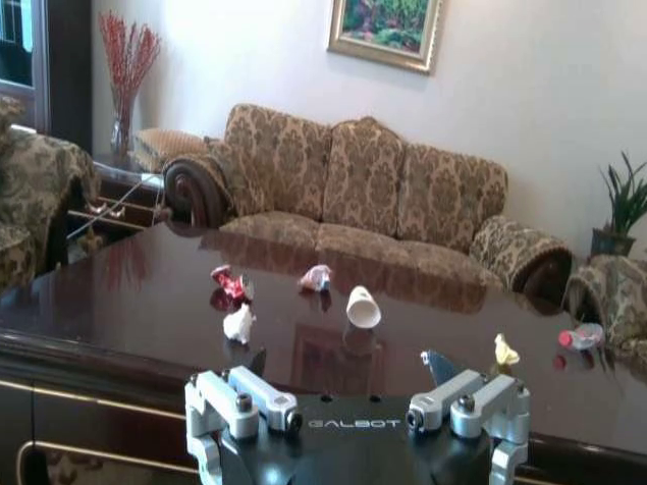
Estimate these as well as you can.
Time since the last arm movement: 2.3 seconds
(1) I need to know: is the white cup seen at (362, 308) over 120 centimetres from the camera?
Solution: no
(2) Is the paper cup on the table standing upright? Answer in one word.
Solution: No
(3) In the actual world, the crumpled white paper seen at (240, 324) is how far from the tabletop seen at (119, 294)? A rough figure will do. Say it as you would aloud.
Solution: thirty-two centimetres
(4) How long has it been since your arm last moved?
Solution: It has been 2.3 seconds since my arm last moved.
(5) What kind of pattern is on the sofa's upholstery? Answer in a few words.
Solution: A dark floral damask pattern
(6) Estimate how far the red-and-white wrapper seen at (229, 284) lies from the small yellowish scrap seen at (505, 352) in the physical scene. A rough figure will do. Say it as you would aloud.
Solution: seventy-two centimetres
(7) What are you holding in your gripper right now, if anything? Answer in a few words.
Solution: Nothing at all
